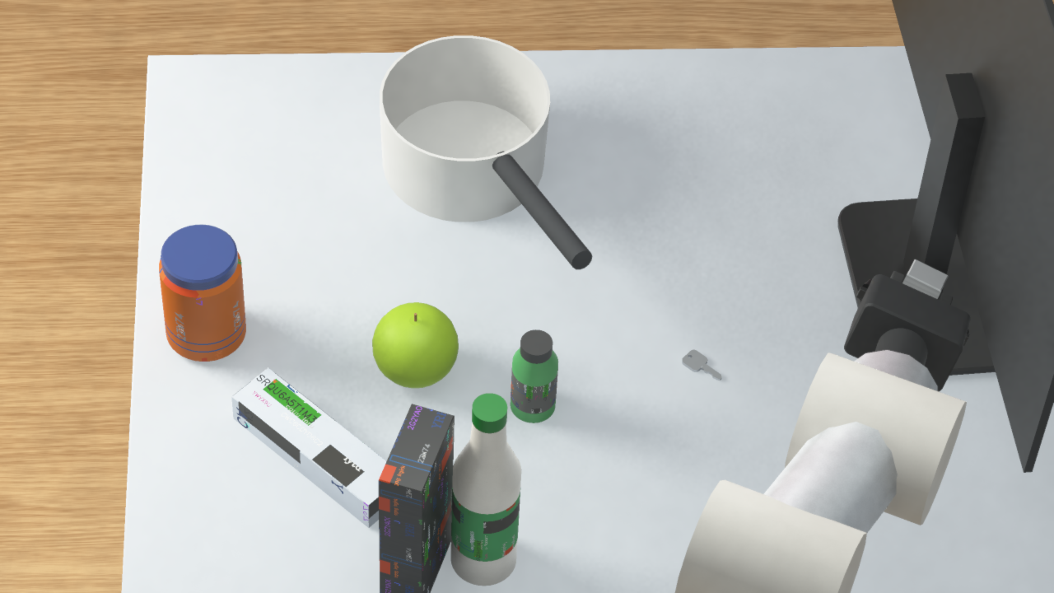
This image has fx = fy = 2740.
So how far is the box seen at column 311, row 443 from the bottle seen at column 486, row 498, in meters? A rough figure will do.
0.2 metres
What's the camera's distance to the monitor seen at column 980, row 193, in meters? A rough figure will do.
2.5 metres
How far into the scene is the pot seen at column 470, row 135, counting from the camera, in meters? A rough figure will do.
2.8 metres
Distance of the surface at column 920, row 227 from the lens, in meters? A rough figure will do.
2.6 metres
